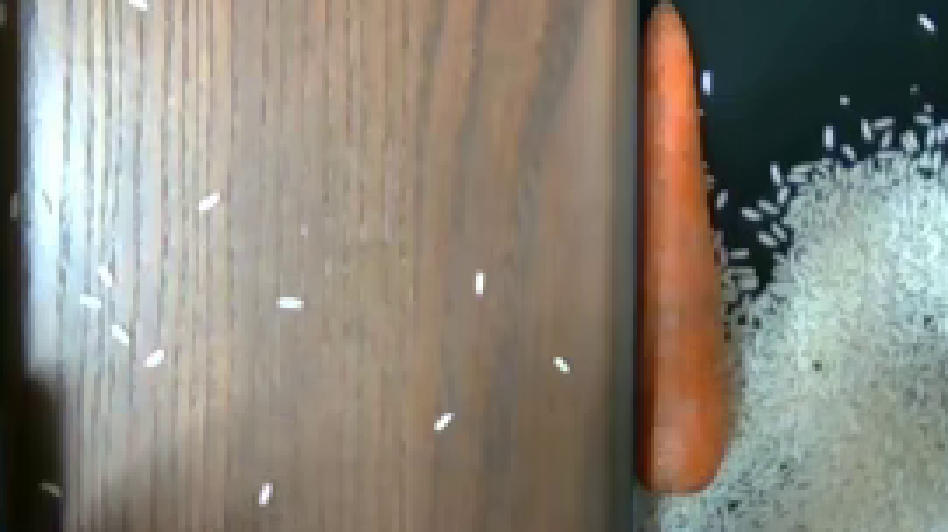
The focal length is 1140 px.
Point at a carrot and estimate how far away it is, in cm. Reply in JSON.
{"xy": [683, 344], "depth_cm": 30.9}
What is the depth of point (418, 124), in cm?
31.7
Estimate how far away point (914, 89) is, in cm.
34.3
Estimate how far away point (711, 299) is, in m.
0.314
